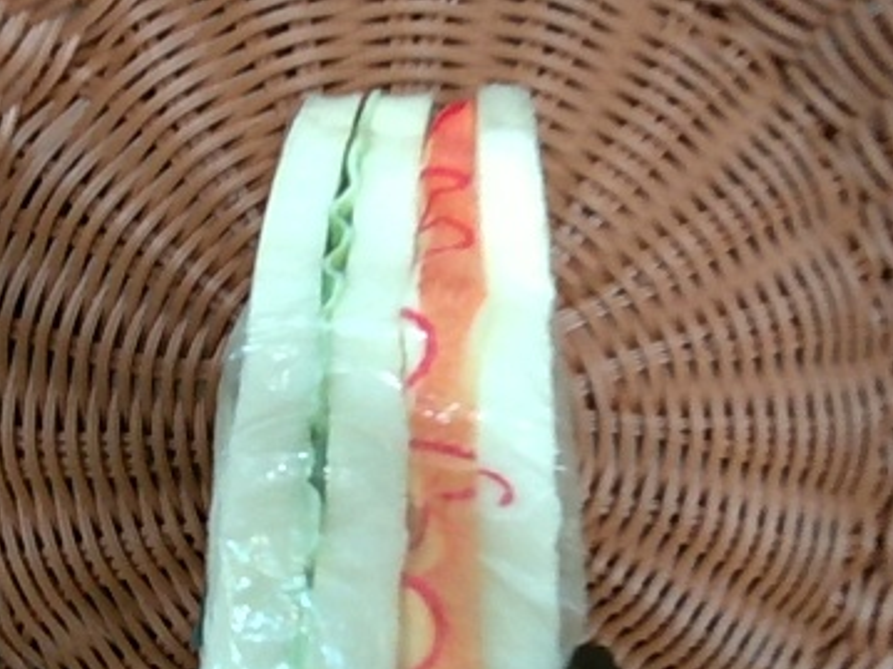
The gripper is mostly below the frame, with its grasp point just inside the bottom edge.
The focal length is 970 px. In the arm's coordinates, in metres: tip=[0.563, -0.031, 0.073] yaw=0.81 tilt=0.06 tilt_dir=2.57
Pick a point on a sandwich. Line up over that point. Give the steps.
Sandwich: pixel (389, 565)
Going straight down, the gripper lands at: (286, 660)
Gap right in the image ~ 0.017 m
Gap up in the image ~ 0.026 m
Image right, in the arm's axes = (cos(yaw), sin(yaw)) = (cos(0.81), sin(0.81)) = (0.689, 0.724)
Image up, in the arm's axes = (-sin(yaw), cos(yaw)) = (-0.724, 0.689)
Move = gap right * image right + gap up * image up = 0.017 * (0.689, 0.724) + 0.026 * (-0.724, 0.689) = (-0.007, 0.030) m
Target = tip + move = (0.563, -0.031) + (-0.007, 0.030) = (0.556, -0.001) m
Distance to move = sqrt((-0.007)**2 + 0.030**2) = 0.031 m
Lined up before moving (within 0.02 m)? 0.031 >= 0.02, so no
